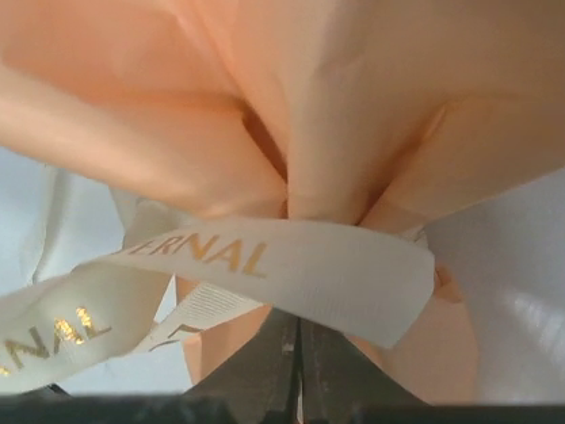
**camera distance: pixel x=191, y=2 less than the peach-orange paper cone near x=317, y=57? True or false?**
False

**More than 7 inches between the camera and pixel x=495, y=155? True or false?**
False

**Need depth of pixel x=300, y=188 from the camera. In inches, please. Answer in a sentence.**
The image puts pixel x=300, y=188 at a depth of 4.9 inches.

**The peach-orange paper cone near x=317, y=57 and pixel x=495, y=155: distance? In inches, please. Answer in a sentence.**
The 3D distance between the peach-orange paper cone near x=317, y=57 and pixel x=495, y=155 comes to 1.9 inches.

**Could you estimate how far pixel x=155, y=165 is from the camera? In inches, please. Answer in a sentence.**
From where the picture was taken, pixel x=155, y=165 is about 5.8 inches away.

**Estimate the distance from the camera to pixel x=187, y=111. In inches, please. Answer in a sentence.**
The distance between the lens and pixel x=187, y=111 is 6.2 inches.

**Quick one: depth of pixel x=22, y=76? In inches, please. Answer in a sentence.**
The range from the camera to pixel x=22, y=76 is 5.5 inches.

